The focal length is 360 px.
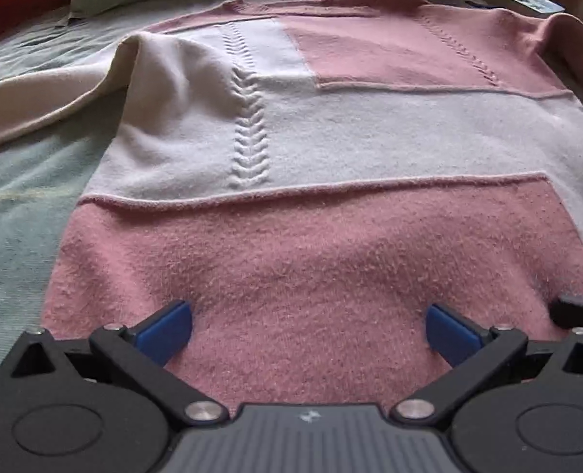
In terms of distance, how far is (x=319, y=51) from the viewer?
29.1 centimetres

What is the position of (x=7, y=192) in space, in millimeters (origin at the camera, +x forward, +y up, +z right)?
(194, 28, -200)

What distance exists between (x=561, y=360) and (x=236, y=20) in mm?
426

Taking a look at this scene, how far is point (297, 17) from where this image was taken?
362 mm

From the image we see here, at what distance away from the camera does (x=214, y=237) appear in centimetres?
17.3

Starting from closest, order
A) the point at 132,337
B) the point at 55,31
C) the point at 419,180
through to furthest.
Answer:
1. the point at 132,337
2. the point at 419,180
3. the point at 55,31

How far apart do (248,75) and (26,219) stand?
0.188 meters

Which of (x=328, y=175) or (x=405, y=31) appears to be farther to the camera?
(x=405, y=31)

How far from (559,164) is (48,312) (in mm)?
334

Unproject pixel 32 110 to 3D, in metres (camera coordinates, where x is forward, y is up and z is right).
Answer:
(0.237, 0.105, -0.226)

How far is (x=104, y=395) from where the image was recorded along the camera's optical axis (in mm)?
63

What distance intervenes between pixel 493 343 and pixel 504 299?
3.43 inches

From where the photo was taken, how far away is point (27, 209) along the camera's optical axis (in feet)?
0.607

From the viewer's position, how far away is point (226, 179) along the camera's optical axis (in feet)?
0.633

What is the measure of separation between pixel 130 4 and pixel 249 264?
0.580 metres

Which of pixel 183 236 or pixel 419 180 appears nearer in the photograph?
pixel 183 236

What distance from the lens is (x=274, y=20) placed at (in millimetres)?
355

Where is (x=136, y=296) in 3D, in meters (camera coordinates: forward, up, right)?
(0.149, -0.027, -0.069)

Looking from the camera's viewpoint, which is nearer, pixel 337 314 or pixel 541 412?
pixel 541 412

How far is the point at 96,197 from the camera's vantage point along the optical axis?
7.05 inches

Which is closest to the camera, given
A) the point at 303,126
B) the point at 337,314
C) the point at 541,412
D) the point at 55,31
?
the point at 541,412

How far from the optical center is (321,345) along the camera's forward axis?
0.139 meters

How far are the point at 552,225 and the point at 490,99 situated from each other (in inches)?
5.33
